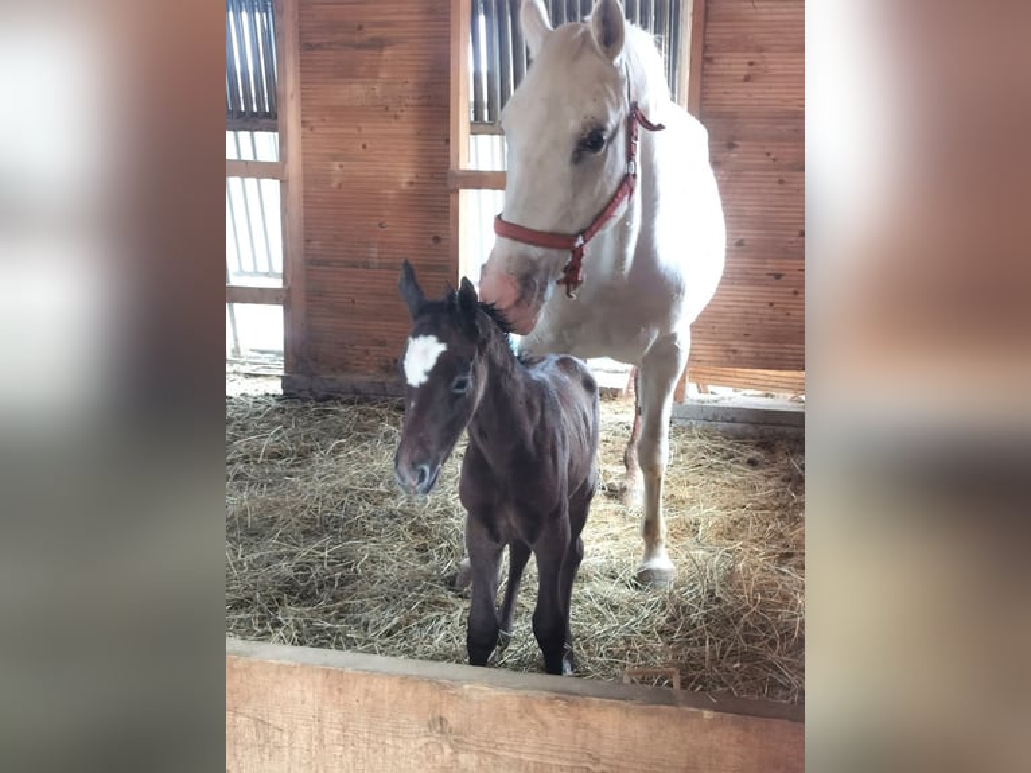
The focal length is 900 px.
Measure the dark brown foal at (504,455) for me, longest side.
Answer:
1.08 metres
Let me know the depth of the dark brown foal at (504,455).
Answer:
2.20 metres
